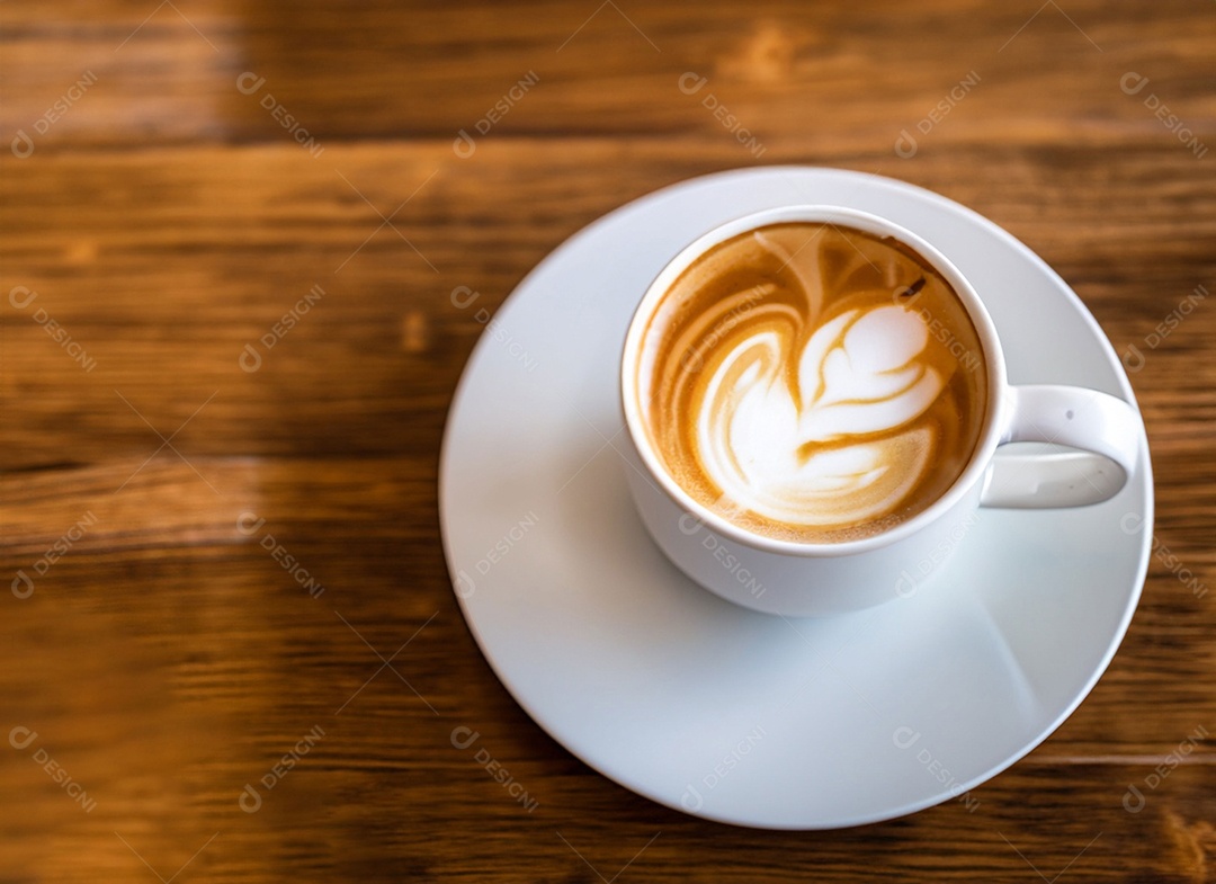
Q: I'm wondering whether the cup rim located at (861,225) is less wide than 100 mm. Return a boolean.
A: true
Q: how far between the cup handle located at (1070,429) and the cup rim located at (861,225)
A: 66 mm
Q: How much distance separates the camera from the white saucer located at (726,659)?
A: 335 mm
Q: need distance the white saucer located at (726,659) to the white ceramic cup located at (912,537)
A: 51 mm
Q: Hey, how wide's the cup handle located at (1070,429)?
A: 26 mm
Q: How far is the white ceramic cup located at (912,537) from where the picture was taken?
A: 311 mm
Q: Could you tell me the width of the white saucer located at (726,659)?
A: 151 mm
